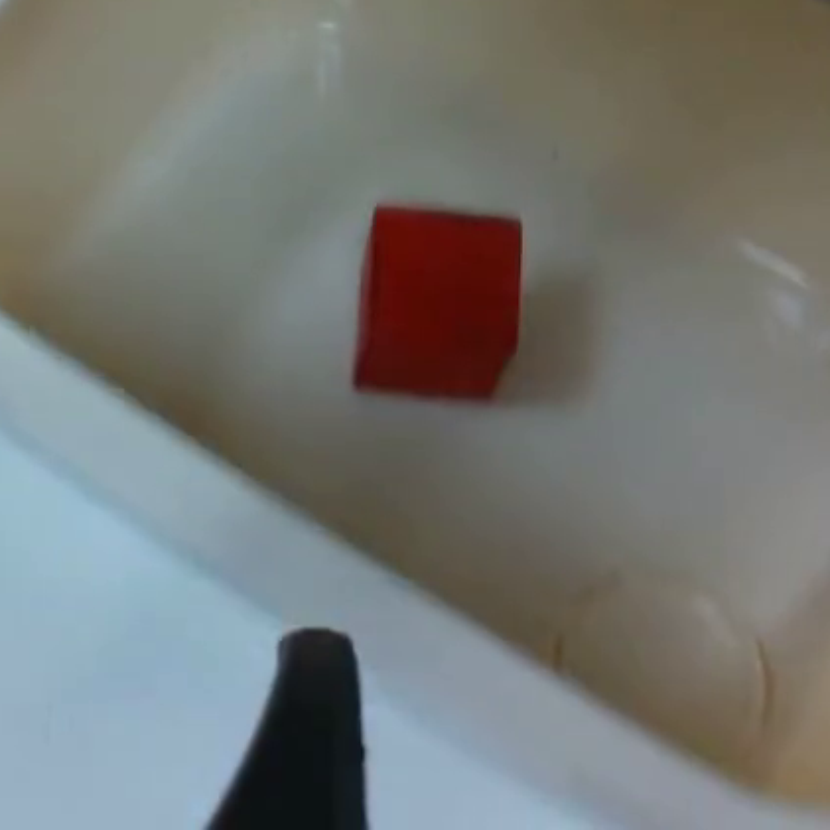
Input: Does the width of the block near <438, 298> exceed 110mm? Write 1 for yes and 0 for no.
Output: 0
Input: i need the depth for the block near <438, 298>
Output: 38.7cm
